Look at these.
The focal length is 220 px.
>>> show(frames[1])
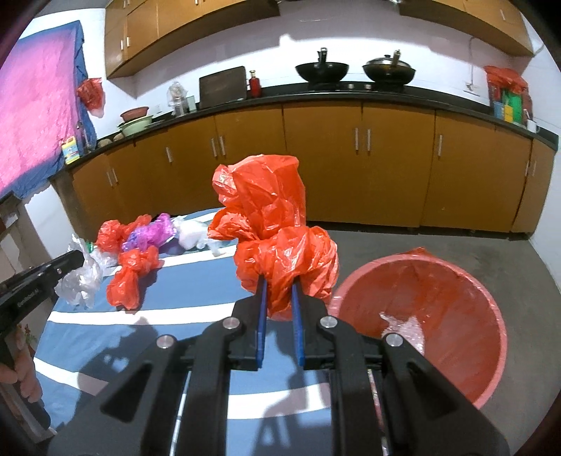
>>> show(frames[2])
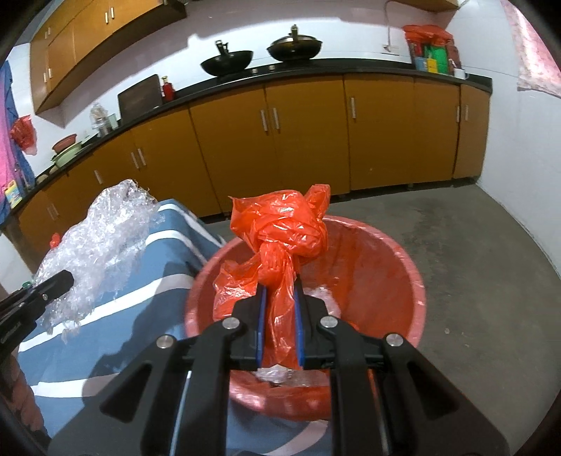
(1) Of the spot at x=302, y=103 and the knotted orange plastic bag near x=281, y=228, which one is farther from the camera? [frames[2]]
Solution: Looks like the spot at x=302, y=103.
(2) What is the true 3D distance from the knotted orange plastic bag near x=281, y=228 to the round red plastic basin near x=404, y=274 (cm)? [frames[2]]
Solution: 18.8 cm
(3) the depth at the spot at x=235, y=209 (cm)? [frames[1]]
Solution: Approximately 14.3 cm.
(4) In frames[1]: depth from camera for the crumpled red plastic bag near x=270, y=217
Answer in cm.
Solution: The crumpled red plastic bag near x=270, y=217 sits about 12.9 cm away.
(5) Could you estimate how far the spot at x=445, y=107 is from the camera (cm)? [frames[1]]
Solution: Roughly 65.8 cm from the viewpoint.
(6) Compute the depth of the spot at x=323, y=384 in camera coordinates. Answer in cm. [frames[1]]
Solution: I'd say 17.2 cm.
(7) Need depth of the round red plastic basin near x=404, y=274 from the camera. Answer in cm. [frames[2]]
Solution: Maybe 22.4 cm.
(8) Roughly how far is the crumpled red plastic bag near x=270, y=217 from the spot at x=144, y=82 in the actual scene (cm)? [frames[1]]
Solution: It's about 243.1 cm.
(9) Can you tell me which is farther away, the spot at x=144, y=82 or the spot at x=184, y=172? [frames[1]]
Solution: The spot at x=144, y=82.
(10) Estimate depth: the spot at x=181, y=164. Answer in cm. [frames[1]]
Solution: 124.9 cm or so.
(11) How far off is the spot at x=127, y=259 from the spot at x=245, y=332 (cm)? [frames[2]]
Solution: Around 14.8 cm.
